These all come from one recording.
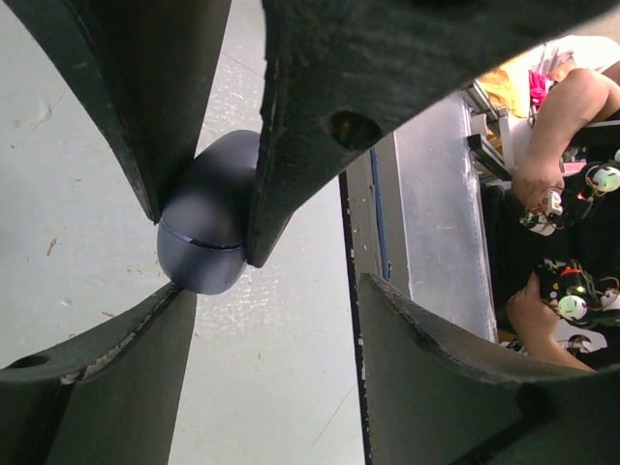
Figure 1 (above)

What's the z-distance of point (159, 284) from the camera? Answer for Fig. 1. Approximately 0.197 m.
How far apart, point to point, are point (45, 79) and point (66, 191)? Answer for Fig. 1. I get 0.047 m.
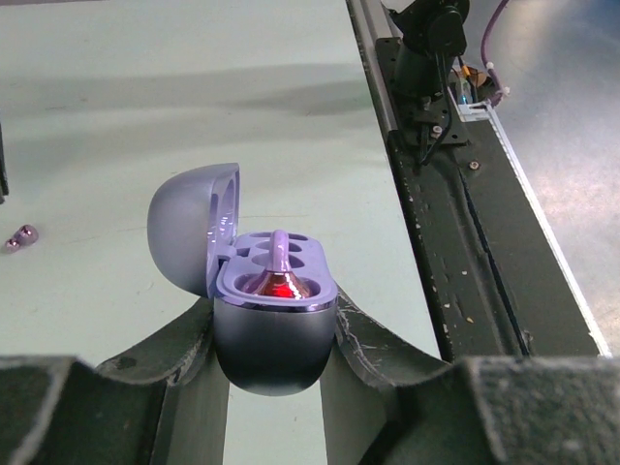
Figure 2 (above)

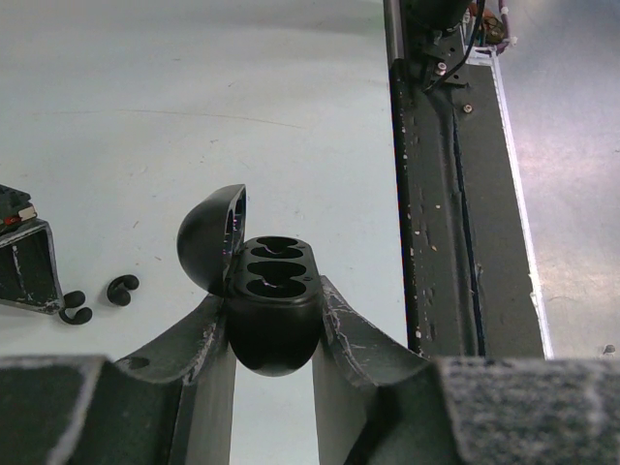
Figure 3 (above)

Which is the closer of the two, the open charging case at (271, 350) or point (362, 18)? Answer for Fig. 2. the open charging case at (271, 350)
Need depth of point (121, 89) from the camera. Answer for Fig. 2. About 0.511 m.
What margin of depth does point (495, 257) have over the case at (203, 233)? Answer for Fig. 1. Looks like 0.914 m.
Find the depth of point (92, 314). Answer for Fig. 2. I'd estimate 0.352 m.
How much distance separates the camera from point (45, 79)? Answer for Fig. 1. Estimated at 0.163 m.
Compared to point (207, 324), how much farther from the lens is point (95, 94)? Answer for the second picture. 0.413 m behind.
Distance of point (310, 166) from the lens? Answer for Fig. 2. The depth is 0.453 m.
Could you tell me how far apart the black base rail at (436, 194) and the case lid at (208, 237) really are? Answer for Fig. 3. Roughly 0.358 m in a straight line.
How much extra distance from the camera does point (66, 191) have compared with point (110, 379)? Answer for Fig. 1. Just about 0.098 m.
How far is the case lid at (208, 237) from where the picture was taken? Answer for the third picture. Around 0.105 m.
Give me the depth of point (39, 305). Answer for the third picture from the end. About 0.151 m from the camera.
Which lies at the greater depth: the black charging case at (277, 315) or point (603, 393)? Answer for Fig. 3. That would be the black charging case at (277, 315).
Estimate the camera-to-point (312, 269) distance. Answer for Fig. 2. Roughly 0.100 m from the viewpoint.
